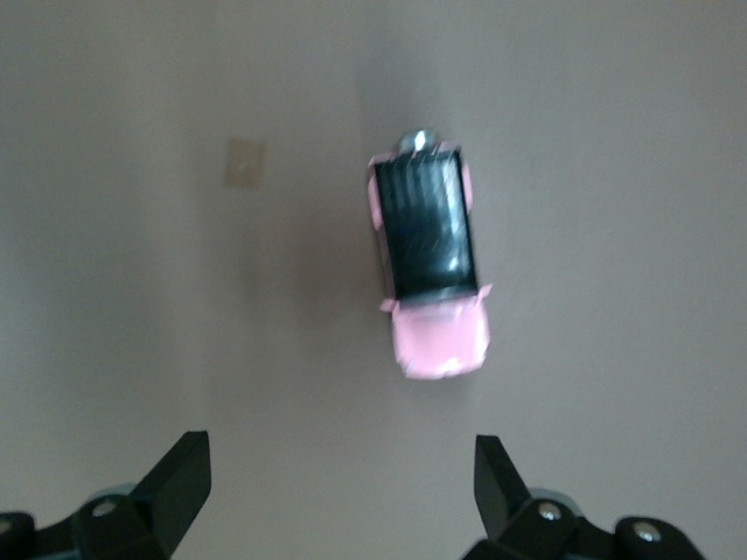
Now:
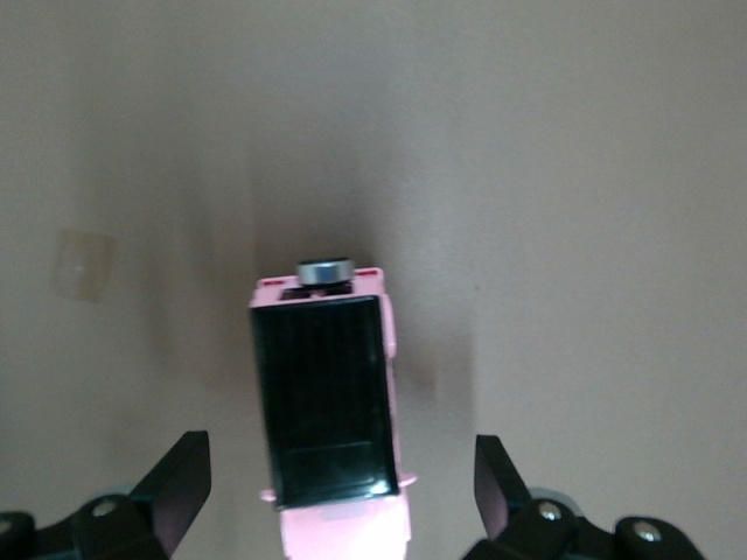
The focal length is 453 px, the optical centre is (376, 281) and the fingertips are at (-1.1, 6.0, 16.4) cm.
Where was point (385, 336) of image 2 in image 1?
[465, 185]
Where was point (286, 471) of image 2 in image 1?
[402, 274]
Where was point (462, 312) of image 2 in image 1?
[521, 180]
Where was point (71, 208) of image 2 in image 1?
[234, 124]
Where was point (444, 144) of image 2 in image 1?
[501, 47]
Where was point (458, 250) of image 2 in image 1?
[515, 130]
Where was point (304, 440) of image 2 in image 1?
[413, 251]
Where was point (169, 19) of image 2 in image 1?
out of view
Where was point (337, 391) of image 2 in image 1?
[434, 214]
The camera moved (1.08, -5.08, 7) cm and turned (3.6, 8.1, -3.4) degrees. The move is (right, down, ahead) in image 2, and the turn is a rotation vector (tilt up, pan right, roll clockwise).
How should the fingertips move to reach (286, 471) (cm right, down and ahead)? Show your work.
Match in image 1: (402, 274)
Lens distortion: small
Without the rotation = (402, 274) rotated by (-3.6, -8.1, 3.4) degrees = (337, 302)
Disparity in y = 302 - 471 = -169 px
Pixels from centre = 302 - 281 = 21 px
Depth = (focal length * move down - pixels from centre * move ahead) / disparity = (453 * (-5.08) - 21 * 7) / (-169) = (-2301.24 - 147) / (-169) = -2448.24 / (-169) = 14.5 cm
Right of the camera = (x - centre x) * depth / focal length = (286 - 376) * 14.5 / 453 = -2.9 cm
Down from the camera = (y - centre y) * depth / focal length = (471 - 281) * 14.5 / 453 = 6.1 cm
Offset = (right, down, depth) - fingertips = (-2.9, 6.1, 14.5) - (-1.1, 6.0, 16.4) = (-1.8, 0.1, -1.9) cm
Between the fingers? yes
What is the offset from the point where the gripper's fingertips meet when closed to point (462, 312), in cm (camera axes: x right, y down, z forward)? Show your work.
Match in image 1: (521, 180)
Lens distortion: small
Without the rotation = (521, 180) rotated by (-3.6, -8.1, 3.4) degrees = (456, 219)
Disparity in y = 219 - 312 = -93 px
Pixels from centre = 219 - 281 = -62 px
Depth = (focal length * move down - pixels from centre * move ahead) / disparity = (453 * (-5.08) - (-62) * 7) / (-93) = (-2301.24 - (-434)) / (-93) = -1867.24 / (-93) = 20.1 cm
Right of the camera = (x - centre x) * depth / focal length = (462 - 376) * 20.1 / 453 = 3.8 cm
Down from the camera = (y - centre y) * depth / focal length = (312 - 281) * 20.1 / 453 = 1.4 cm
Offset = (right, down, depth) - fingertips = (3.8, 1.4, 20.1) - (-1.1, 6.0, 16.4) = (4.9, -4.6, 3.7) cm
Between the fingers? no
